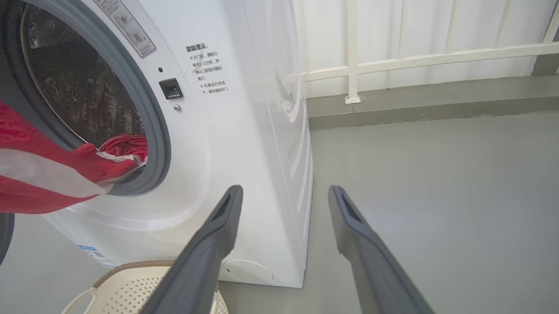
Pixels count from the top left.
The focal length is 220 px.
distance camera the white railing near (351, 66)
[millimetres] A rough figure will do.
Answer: 890
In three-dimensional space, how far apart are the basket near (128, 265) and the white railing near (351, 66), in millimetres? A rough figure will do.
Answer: 971
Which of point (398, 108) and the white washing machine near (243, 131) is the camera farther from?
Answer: point (398, 108)
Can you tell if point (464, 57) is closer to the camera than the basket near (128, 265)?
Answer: No
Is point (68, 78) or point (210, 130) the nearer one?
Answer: point (210, 130)
